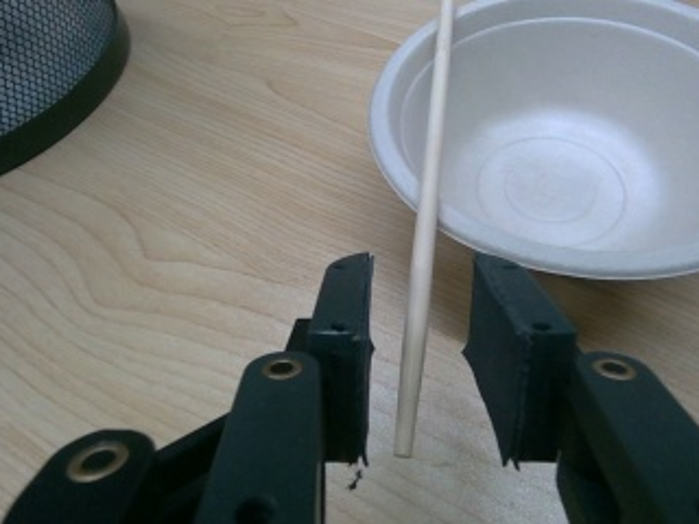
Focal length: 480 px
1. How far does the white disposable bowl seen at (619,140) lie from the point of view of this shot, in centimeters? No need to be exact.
18
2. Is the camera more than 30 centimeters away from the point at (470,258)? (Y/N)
N.
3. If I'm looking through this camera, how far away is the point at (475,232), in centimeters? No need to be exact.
11
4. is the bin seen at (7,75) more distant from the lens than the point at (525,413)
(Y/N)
Y.
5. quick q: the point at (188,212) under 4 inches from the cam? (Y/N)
N.
